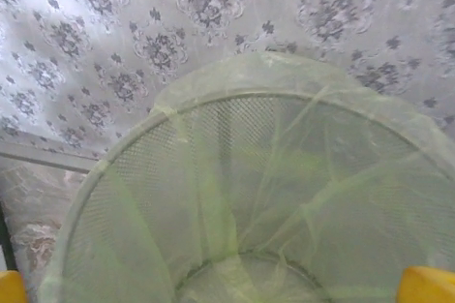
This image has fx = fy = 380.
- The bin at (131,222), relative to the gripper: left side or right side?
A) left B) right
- A) left
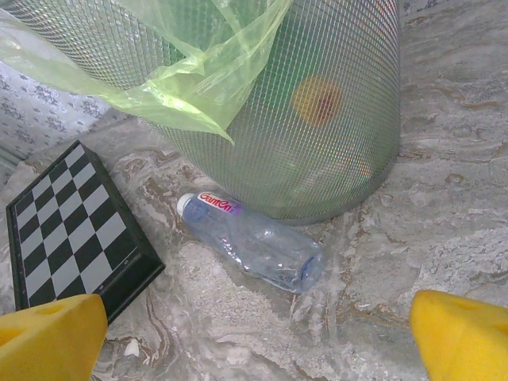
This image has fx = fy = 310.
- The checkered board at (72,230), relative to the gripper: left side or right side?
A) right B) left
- B) left
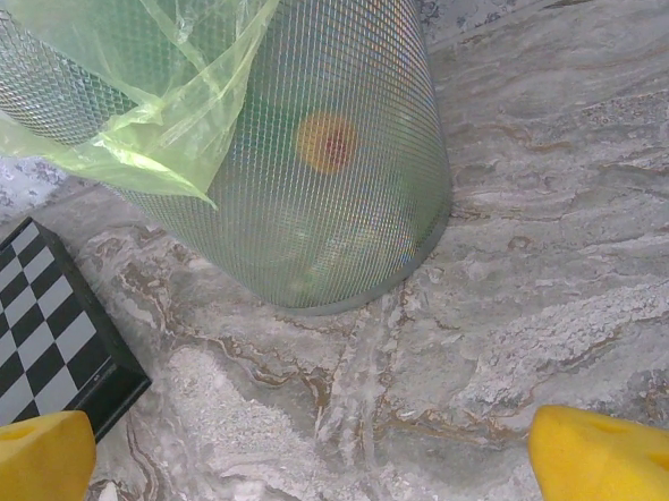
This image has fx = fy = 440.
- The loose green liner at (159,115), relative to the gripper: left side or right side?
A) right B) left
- B) left
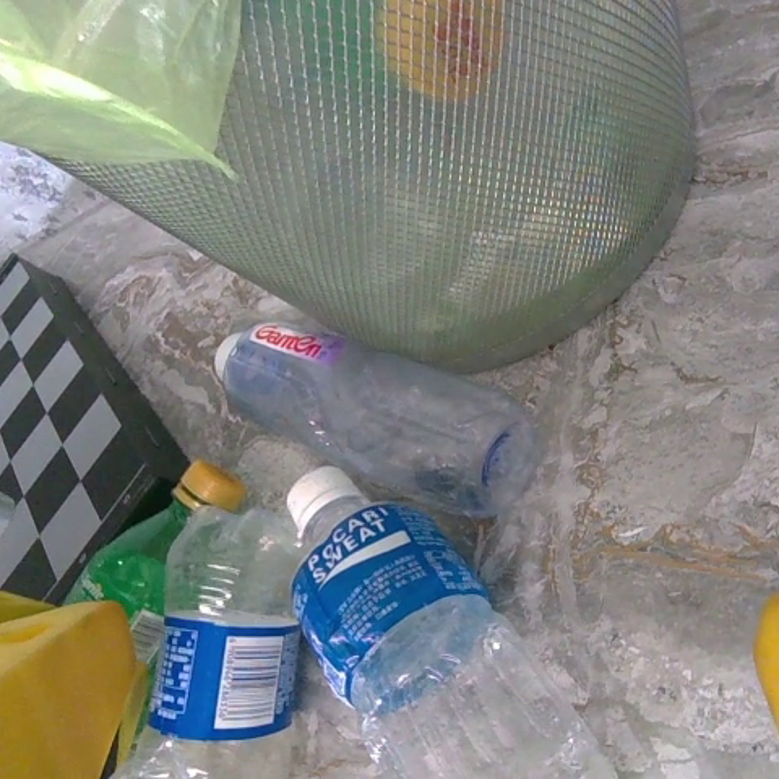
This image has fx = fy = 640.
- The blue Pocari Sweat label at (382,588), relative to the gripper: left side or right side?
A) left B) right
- A) left
